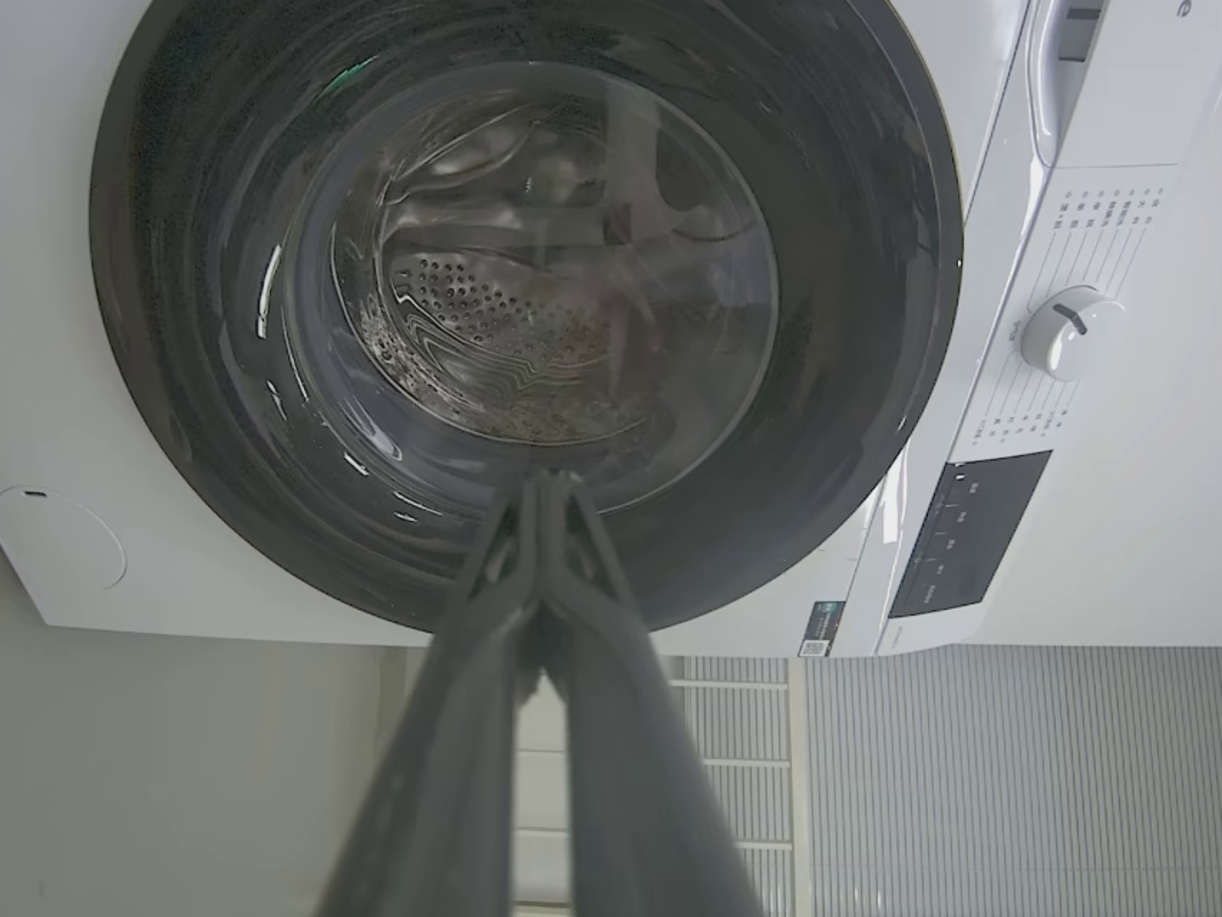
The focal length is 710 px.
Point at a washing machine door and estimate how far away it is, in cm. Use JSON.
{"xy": [212, 312], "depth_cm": 42.7}
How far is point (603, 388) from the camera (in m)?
0.519
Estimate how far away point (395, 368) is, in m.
0.529
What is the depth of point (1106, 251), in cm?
41.8
